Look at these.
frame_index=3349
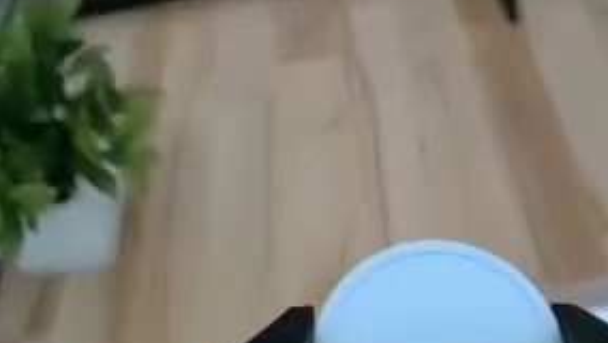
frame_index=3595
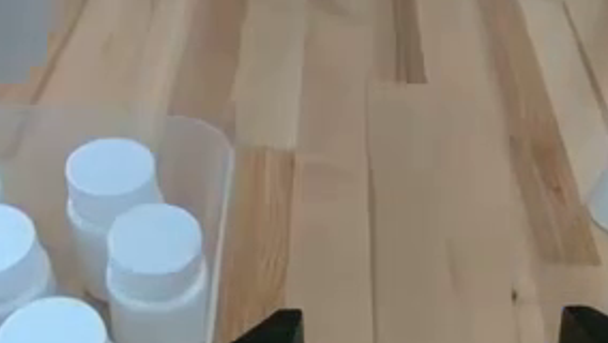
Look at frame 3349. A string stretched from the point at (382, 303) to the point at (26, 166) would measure 285 millimeters.
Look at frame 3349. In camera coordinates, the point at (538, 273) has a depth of 349 millimeters.
